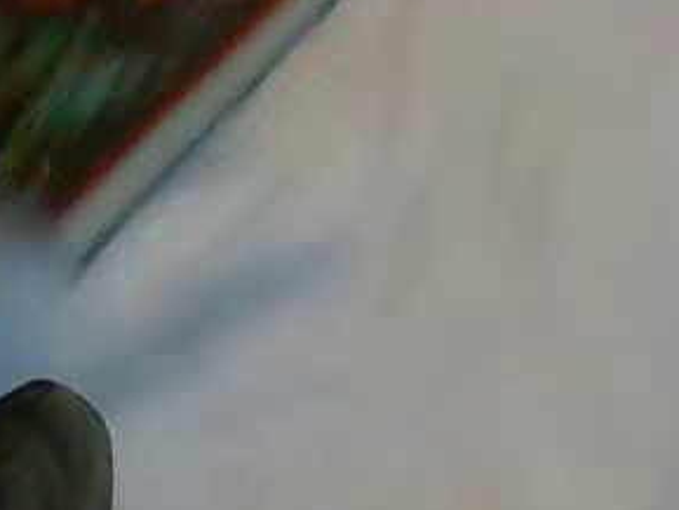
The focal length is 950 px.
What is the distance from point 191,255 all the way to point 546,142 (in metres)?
0.099

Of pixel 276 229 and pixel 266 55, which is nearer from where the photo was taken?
pixel 276 229

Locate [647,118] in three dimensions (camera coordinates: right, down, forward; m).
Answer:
(0.083, -0.036, 0.260)

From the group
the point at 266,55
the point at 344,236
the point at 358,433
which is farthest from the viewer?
the point at 266,55

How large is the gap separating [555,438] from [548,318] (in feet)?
0.103

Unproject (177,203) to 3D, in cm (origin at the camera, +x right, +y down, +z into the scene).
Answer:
(-4.4, -1.4, 26.2)

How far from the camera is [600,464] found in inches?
7.71

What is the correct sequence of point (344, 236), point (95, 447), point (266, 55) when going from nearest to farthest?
point (95, 447) → point (344, 236) → point (266, 55)

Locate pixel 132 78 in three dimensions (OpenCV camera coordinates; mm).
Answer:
(-61, -52, 290)

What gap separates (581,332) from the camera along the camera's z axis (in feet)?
0.710

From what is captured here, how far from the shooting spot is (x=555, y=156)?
0.255 metres

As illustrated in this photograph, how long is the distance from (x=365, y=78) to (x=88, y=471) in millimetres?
208

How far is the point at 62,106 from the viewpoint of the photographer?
0.287 m

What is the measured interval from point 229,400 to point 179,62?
0.117m

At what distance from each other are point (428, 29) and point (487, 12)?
0.019 m

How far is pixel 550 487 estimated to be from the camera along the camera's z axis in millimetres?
195

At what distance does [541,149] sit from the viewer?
0.258m

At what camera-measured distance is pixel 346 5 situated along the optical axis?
0.312 m

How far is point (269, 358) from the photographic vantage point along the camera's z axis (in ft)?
0.746

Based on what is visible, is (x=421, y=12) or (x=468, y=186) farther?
(x=421, y=12)

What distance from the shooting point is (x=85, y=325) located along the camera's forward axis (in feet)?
0.793

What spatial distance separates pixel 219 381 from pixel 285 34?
0.127m

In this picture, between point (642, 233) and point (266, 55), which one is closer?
point (642, 233)
